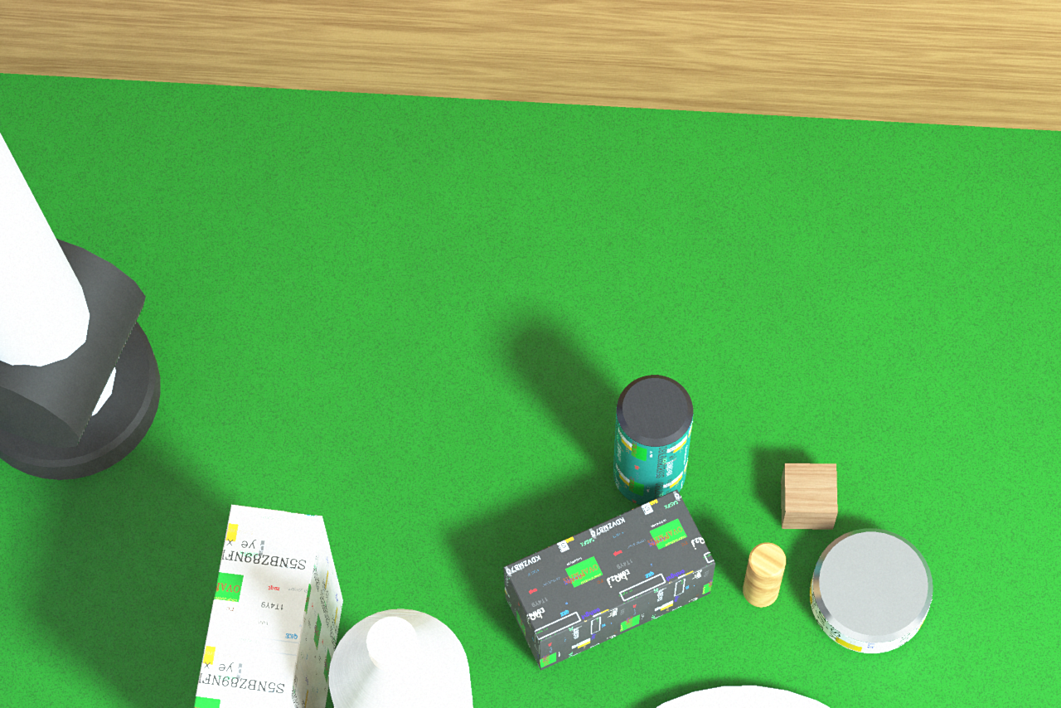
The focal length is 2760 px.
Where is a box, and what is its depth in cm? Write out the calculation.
Pixel: (608, 579)
Edges: (517, 620), (701, 537)
Apparent size = √((701 − 517)² + (620 − 537)²) = 202 px
Real size ≈ 14.2 cm
Distance from the camera = focal length × real size / apparent size = 2760 × 14.2 / 202 = 194.0 cm
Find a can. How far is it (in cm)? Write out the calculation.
Pixel: (651, 438)
Edges: (615, 438), (689, 442)
Apparent size = √((689 − 615)² + (442 − 438)²) = 74 px
Real size ≈ 5.1 cm
Distance from the camera = focal length × real size / apparent size = 2760 × 5.1 / 74 = 190.2 cm
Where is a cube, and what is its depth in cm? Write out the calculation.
Pixel: (809, 496)
Edges: (809, 463), (809, 528)
Apparent size = 528 − 463 = 65 px
Real size ≈ 4.8 cm
Distance from the camera = focal length × real size / apparent size = 2760 × 4.8 / 65 = 203.8 cm
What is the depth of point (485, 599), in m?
1.991
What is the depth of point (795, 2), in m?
1.974
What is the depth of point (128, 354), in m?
2.028
